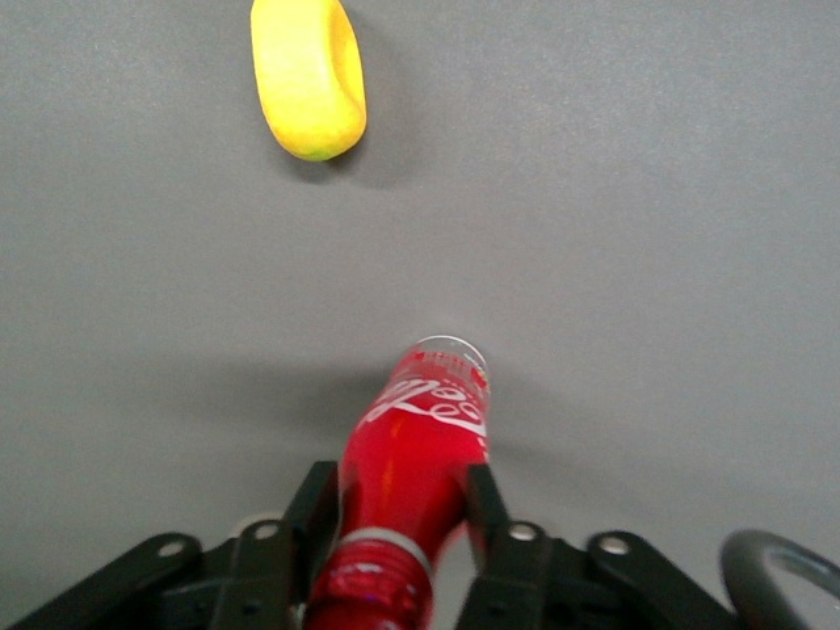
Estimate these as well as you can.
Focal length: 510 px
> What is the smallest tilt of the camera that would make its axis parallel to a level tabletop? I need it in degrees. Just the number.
79
